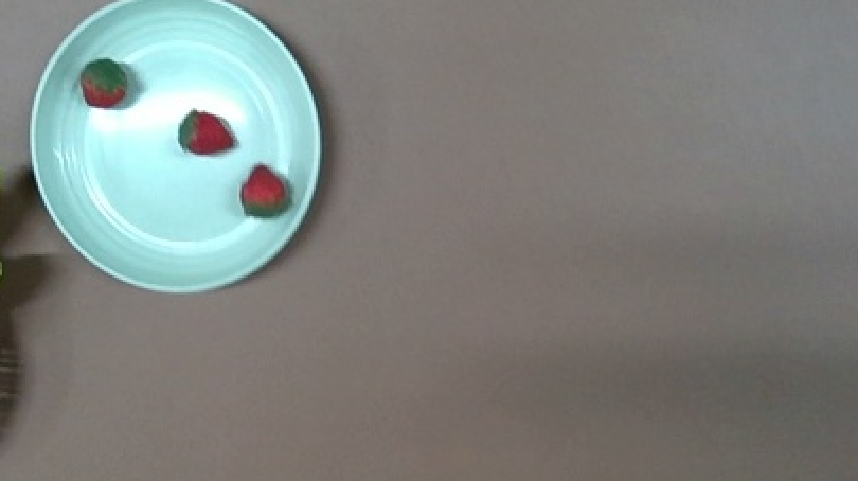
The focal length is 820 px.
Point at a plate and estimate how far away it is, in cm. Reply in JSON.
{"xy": [145, 208], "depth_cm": 57.4}
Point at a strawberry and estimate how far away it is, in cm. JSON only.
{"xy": [202, 134], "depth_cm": 54.7}
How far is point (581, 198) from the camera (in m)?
0.550
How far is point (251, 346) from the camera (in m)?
0.590
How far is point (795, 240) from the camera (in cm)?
53.9
